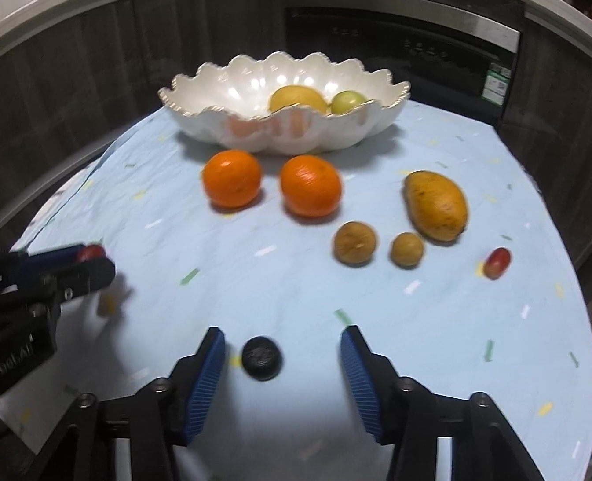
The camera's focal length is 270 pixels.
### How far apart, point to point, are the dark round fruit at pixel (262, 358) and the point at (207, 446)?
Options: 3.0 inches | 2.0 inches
2.0 inches

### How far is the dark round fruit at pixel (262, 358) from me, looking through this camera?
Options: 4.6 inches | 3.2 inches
4.6 inches

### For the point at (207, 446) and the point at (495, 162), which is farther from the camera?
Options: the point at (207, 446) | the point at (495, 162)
the point at (495, 162)

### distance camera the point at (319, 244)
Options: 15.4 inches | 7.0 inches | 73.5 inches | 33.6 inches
7.0 inches

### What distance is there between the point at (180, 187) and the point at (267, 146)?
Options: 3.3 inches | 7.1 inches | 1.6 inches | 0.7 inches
3.3 inches

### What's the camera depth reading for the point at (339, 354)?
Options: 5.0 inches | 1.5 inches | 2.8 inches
5.0 inches

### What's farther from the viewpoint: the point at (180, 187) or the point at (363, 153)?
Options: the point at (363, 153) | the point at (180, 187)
the point at (363, 153)

